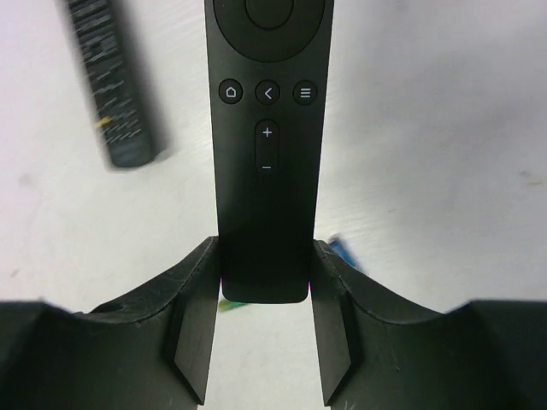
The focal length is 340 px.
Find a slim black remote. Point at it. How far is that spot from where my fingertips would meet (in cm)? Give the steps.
Where the fingertips would meet: pixel (265, 246), depth ≈ 14.9 cm
Slim black remote: pixel (268, 47), depth ≈ 10.2 cm
Ahead = object depth - fingertip depth = 10.2 - 14.9 = -4.7 cm
Right of the fingertips ≈ 0.2 cm
Down from the fingertips ≈ -6.6 cm
Straight-line distance = sqrt(ahead^2 + right^2 + down^2) = sqrt((-4.7)^2 + 0.2^2 + (-6.6)^2) = 8.1 cm
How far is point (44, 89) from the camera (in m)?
0.306
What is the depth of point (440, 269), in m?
0.252
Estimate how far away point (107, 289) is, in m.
0.359
